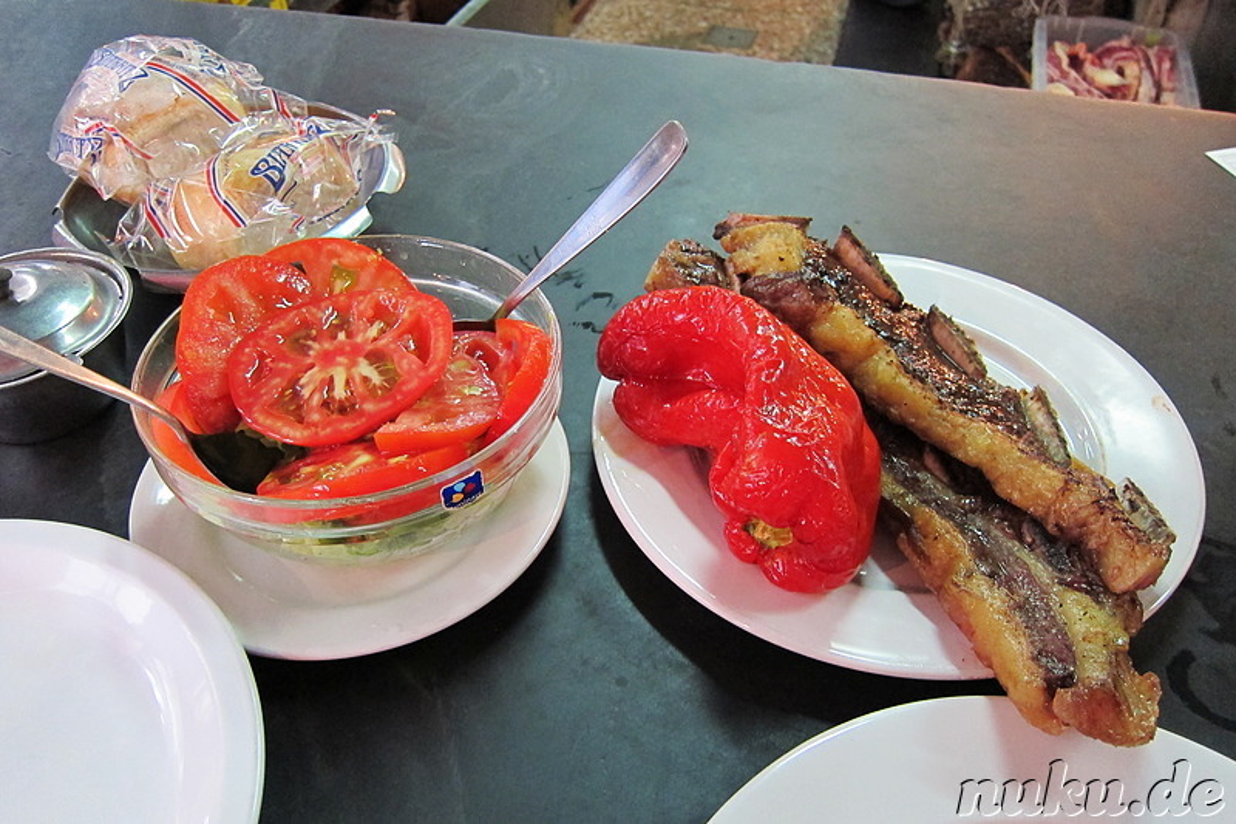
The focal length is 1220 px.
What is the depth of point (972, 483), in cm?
50.3
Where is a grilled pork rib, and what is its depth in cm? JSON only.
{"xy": [960, 503], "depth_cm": 49.4}
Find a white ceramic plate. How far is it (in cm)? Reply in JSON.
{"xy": [886, 580], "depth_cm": 48.9}
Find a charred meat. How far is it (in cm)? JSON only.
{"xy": [946, 390], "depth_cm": 51.4}
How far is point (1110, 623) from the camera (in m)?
0.44
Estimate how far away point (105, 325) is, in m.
0.55
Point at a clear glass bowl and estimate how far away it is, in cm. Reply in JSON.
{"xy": [399, 504], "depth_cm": 43.8}
